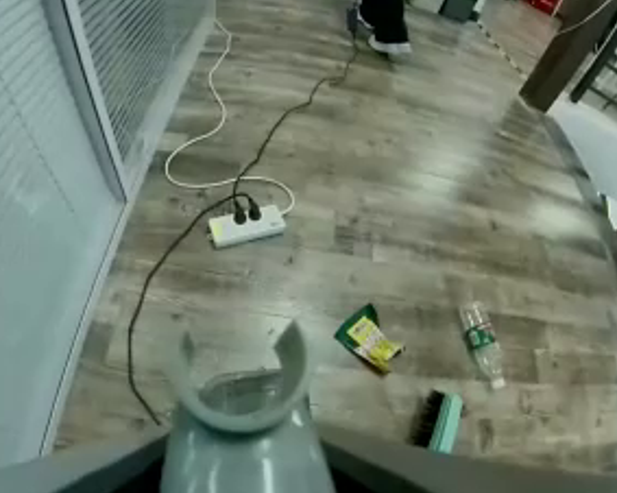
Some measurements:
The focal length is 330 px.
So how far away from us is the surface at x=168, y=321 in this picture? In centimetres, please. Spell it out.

seventy-five centimetres

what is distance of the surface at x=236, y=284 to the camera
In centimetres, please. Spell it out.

eighty-five centimetres

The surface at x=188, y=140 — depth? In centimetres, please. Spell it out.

one hundred nine centimetres

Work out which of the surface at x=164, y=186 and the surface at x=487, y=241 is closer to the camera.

the surface at x=164, y=186

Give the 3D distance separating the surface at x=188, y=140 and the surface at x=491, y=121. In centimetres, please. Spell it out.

one hundred fifty centimetres

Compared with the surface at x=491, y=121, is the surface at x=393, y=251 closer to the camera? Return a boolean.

true

